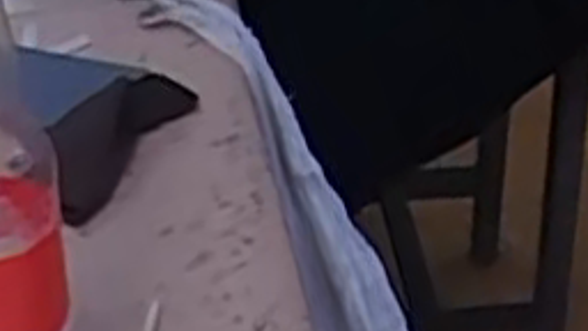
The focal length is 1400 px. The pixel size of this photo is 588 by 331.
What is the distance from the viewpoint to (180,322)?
61.4 centimetres

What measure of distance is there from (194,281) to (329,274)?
9.00 inches

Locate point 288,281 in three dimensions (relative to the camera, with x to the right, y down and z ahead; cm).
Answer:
(-0.3, 5.2, 63.6)

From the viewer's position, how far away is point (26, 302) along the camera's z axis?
1.735 ft

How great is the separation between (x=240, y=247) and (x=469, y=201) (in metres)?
1.106

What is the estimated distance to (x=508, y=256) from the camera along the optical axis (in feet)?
5.836

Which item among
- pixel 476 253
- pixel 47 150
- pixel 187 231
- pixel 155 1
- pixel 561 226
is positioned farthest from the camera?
pixel 476 253

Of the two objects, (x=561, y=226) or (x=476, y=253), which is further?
(x=476, y=253)

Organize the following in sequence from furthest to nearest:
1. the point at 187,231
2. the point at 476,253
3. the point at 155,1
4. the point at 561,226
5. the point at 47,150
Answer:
the point at 476,253, the point at 561,226, the point at 155,1, the point at 187,231, the point at 47,150

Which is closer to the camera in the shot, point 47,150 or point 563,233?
point 47,150

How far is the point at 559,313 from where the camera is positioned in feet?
4.921

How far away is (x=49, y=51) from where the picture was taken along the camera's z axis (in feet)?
2.602

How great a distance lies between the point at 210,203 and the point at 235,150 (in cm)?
4.4

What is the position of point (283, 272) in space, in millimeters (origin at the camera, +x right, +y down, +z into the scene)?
(-5, 49, 641)

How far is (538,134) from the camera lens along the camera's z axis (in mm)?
1710

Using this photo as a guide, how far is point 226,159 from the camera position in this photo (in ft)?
2.325

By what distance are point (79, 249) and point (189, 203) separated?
62 millimetres

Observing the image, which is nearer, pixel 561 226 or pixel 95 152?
pixel 95 152

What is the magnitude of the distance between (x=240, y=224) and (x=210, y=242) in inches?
0.76

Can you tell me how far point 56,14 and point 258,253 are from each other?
25.4 cm

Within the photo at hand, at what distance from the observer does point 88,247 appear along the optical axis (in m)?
0.650

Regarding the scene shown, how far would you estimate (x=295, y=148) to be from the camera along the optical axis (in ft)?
2.764

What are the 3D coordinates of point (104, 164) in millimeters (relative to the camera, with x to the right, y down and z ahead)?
(-97, 0, 712)
